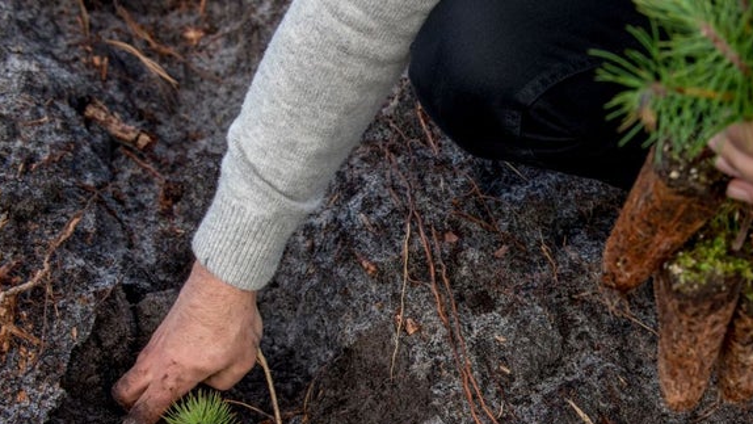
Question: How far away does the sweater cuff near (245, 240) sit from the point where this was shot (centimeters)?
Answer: Roughly 73.9 cm.

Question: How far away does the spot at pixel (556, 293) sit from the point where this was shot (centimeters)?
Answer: Roughly 90.9 cm.

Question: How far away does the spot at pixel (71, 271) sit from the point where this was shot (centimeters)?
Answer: Roughly 85.9 cm.

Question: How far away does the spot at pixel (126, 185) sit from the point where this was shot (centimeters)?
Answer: Roughly 97.2 cm.

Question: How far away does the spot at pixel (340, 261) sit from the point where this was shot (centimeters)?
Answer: Roughly 92.6 cm.

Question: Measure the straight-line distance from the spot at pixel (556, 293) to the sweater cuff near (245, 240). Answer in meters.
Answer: Estimated: 0.299 m.

